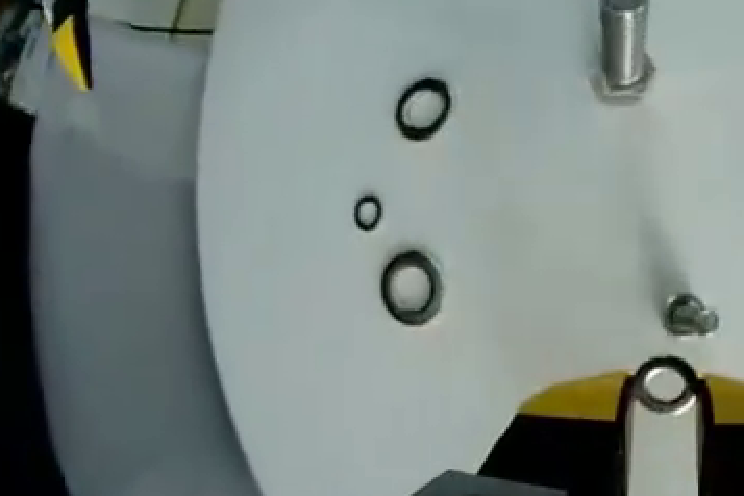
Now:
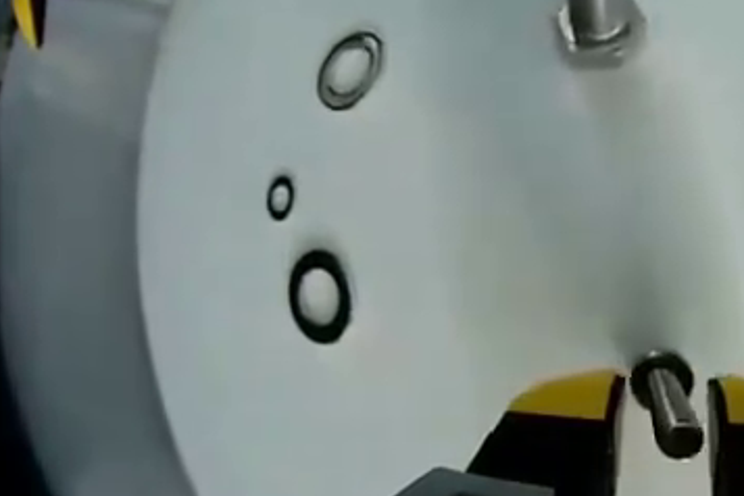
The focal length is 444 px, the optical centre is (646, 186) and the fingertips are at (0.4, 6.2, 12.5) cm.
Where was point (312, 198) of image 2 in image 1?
[396, 212]
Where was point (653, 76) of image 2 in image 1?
[664, 108]
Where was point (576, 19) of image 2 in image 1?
[607, 71]
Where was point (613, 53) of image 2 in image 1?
[635, 94]
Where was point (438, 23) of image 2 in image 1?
[494, 71]
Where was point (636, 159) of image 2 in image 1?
[656, 172]
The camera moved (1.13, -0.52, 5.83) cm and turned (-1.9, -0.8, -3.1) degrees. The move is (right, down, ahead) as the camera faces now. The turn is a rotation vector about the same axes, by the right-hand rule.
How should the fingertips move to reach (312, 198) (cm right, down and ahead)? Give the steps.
Match in image 1: (396, 212)
Lens distortion: too large to triangulate
Depth by eye ≈ 13.8 cm
Right of the camera ≈ -13.1 cm
Down from the camera ≈ 0.5 cm
From the fingertips = (right, down, depth) − fingertips = (-13.1, 0.5, 13.8) − (0.4, 6.2, 12.5) = (-13.5, -5.7, 1.3) cm
If I closed now, would that point be between the fingertips? no
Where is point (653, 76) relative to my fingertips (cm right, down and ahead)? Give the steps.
Match in image 1: (664, 108)
Lens distortion: small
With the camera's turn undone = (664, 108) rotated by (1.9, 0.8, 3.1) degrees = (675, 94)
Shift in x = 675 − 653 = 22 px
Pixels from centre = 675 − 646 = 29 px
Depth = (focal length × move right − pixels from centre × move ahead) / shift = (444 × 1.13 − 29 × 5.83) / 22 = (501.72 − 169.07) / 22 = 332.65 / 22 = 15.1 cm
Right of the camera = (x − centre x) × depth / focal length = (653 − 646) × 15.1 / 444 = 0.2 cm
Down from the camera = (y − centre y) × depth / focal length = (76 − 186) × 15.1 / 444 = -3.7 cm
From the fingertips = (right, down, depth) − fingertips = (0.2, -3.7, 15.1) − (0.4, 6.2, 12.5) = (-0.2, -9.9, 2.6) cm
If I closed now, would that point be between the fingertips? no
